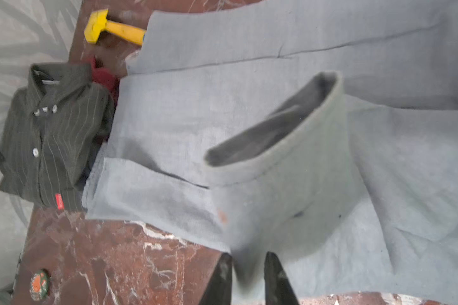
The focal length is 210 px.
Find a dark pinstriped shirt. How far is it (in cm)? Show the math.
Pixel: (57, 127)
Endpoints: (31, 201), (78, 64)
Size in pixels = √((78 - 31)² + (201 - 64)²) = 145 px
True size ≈ 23.6 cm
Depth = focal length × true size / size in pixels = 210 × 23.6 / 145 = 34.2 cm
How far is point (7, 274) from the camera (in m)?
0.49
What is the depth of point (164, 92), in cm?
36.6
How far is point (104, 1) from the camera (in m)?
0.47
